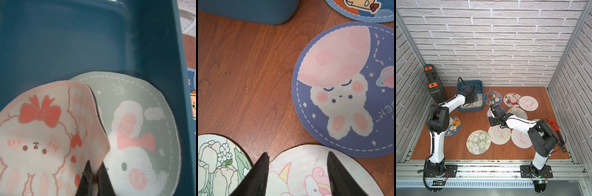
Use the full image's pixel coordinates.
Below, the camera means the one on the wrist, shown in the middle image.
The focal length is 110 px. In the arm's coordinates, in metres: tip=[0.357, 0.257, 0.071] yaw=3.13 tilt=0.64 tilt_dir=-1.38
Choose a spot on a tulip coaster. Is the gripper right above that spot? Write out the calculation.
Tulip coaster: at (198, 166)
Spot straight below the gripper: (306, 143)
Error right in the image ≈ -0.172 m
Error up in the image ≈ -0.039 m
Image right, in the arm's axes = (cos(yaw), sin(yaw)) = (cos(3.13), sin(3.13)) = (-1.000, 0.012)
Image up, in the arm's axes = (-sin(yaw), cos(yaw)) = (-0.012, -1.000)
Move = error right * image right + error up * image up = -0.172 * (-1.000, 0.012) + (-0.039) * (-0.012, -1.000) = (0.172, 0.037) m
New position = tip + move = (0.357, 0.257) + (0.172, 0.037) = (0.529, 0.294) m
Length of the move = sqrt(0.172^2 + 0.037^2) = 0.176 m
Lined up (within 0.02 m)? 0.176 >= 0.02, so no
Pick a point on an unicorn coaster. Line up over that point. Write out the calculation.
Unicorn coaster: at (316, 180)
Spot straight below the gripper: (306, 143)
Error right in the image ≈ 0.013 m
Error up in the image ≈ -0.042 m
Image right, in the arm's axes = (cos(yaw), sin(yaw)) = (cos(3.13), sin(3.13)) = (-1.000, 0.012)
Image up, in the arm's axes = (-sin(yaw), cos(yaw)) = (-0.012, -1.000)
Move = error right * image right + error up * image up = 0.013 * (-1.000, 0.012) + (-0.042) * (-0.012, -1.000) = (-0.012, 0.042) m
New position = tip + move = (0.357, 0.257) + (-0.012, 0.042) = (0.345, 0.299) m
Length of the move = sqrt((-0.012)^2 + 0.042^2) = 0.044 m
Lined up before the move (within 0.02 m)? 0.044 >= 0.02, so no
